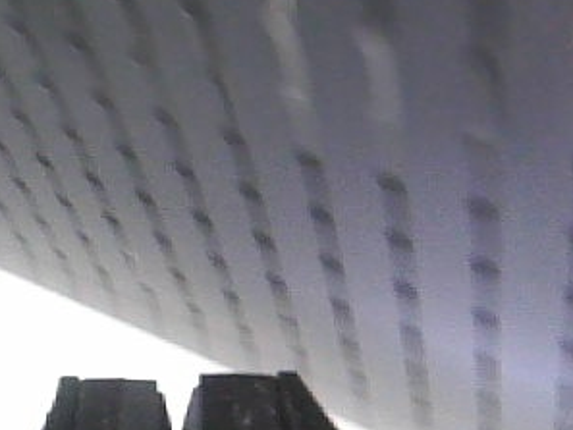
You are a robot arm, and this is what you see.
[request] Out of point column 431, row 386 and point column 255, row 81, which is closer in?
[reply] Point column 255, row 81 is closer to the camera.
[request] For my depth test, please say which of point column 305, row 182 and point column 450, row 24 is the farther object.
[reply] My answer is point column 305, row 182.
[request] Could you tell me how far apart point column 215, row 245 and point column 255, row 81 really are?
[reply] I get 62 mm.
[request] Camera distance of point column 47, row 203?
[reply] 270 mm or so.
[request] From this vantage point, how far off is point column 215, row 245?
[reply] It's about 241 mm away.
